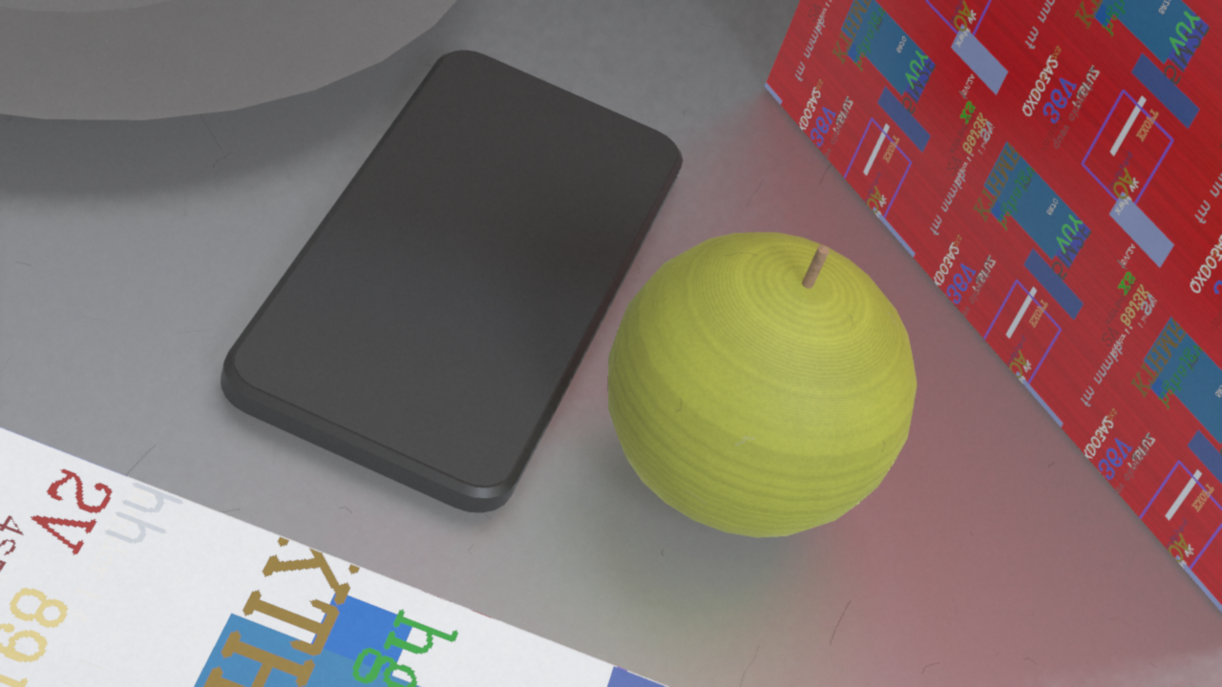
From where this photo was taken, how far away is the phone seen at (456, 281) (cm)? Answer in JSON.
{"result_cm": 50.7}
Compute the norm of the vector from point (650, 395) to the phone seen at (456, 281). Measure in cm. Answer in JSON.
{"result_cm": 7.2}
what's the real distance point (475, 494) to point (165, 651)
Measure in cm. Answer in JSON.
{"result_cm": 23.1}
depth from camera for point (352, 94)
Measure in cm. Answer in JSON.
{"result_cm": 55.6}
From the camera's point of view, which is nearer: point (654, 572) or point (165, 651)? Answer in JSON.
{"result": "point (165, 651)"}
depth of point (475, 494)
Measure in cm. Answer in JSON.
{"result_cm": 46.5}
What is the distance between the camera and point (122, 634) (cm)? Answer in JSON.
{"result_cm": 23.5}
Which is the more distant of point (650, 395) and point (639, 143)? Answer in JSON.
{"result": "point (639, 143)"}
